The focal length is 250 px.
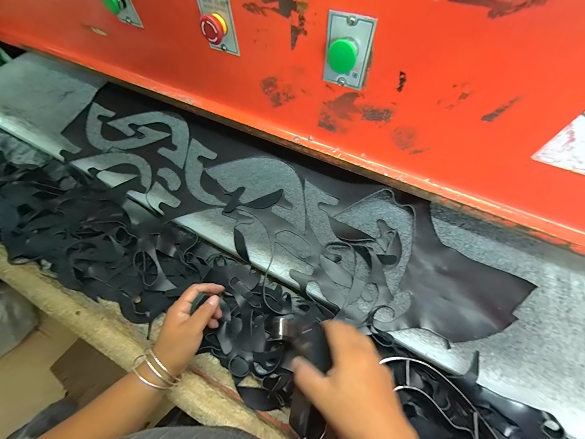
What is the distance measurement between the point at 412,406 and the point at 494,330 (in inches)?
6.97

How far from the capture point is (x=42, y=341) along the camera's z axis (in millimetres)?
1231

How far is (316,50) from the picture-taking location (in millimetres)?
349

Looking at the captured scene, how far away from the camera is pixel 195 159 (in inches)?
22.35

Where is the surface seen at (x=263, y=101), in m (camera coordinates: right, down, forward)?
(-0.055, -0.226, 0.478)

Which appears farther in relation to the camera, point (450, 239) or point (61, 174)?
point (61, 174)

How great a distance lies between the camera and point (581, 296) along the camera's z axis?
0.413 metres

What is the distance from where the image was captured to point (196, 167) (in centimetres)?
55.8

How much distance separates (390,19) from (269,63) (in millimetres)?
192

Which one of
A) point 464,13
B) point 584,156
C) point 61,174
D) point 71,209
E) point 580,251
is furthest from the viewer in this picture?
point 61,174

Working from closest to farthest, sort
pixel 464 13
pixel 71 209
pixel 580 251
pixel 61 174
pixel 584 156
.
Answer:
1. pixel 464 13
2. pixel 584 156
3. pixel 580 251
4. pixel 71 209
5. pixel 61 174

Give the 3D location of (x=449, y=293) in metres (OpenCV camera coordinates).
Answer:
(0.265, 0.126, 0.420)

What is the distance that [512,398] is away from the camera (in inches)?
13.90

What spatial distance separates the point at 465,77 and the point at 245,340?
473mm

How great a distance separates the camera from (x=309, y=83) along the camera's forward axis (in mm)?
400

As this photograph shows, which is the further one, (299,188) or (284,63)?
(299,188)

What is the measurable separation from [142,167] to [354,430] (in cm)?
58.8

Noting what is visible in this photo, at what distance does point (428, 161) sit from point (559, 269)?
0.995 feet

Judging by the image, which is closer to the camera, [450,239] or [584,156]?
[584,156]

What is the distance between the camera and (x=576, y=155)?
307 mm

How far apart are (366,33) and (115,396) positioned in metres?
0.539

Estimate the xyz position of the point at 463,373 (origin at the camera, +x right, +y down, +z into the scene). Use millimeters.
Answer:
(249, 225, 362)

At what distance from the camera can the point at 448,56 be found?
11.41 inches
